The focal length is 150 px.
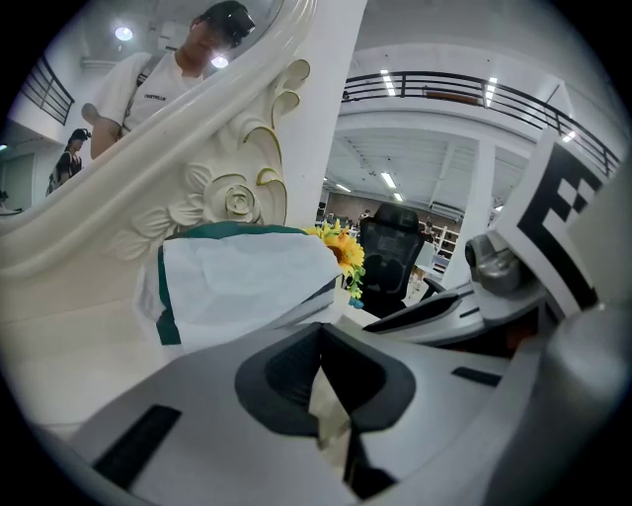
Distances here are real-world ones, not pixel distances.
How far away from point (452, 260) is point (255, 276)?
8.108ft

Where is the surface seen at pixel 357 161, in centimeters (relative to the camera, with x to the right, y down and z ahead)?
(98.1, -226.4, 332.6)

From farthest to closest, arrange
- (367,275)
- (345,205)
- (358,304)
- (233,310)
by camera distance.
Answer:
(345,205)
(367,275)
(358,304)
(233,310)

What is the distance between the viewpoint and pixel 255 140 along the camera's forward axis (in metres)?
0.141

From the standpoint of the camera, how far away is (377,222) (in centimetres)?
111.4

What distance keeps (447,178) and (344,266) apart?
416.2 centimetres

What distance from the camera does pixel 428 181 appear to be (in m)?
3.273

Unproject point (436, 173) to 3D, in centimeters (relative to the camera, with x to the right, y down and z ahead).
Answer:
(280.3, -187.1, 274.4)

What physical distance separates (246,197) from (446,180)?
4.354m

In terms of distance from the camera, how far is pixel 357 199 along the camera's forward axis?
184.23 inches

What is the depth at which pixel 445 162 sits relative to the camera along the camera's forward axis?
2.077 m

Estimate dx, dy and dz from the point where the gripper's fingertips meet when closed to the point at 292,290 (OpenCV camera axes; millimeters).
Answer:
(-28, -24, 4)

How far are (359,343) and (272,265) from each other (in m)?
0.084

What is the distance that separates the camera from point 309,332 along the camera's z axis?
90 mm

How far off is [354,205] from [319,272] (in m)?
5.009

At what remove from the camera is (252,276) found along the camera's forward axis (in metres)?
0.100

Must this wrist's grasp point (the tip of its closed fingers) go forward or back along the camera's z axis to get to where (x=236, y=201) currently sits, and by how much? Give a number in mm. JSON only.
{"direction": "forward", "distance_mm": 30}

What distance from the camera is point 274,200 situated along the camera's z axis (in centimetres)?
19.7

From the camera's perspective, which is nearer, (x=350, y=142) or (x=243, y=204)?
(x=243, y=204)

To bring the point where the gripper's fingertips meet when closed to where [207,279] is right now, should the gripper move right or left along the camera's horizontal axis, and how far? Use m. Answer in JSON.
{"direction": "left", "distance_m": 0.075}

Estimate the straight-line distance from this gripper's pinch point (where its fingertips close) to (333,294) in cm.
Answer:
5.6

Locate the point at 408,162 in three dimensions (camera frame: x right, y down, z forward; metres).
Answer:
(2.103, -2.107, 2.883)

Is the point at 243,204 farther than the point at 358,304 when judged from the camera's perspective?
No

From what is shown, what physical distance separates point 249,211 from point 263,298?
105 mm

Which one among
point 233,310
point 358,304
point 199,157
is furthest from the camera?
point 358,304

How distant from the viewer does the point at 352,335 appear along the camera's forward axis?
0.086 metres

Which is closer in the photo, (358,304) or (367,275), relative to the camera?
(358,304)
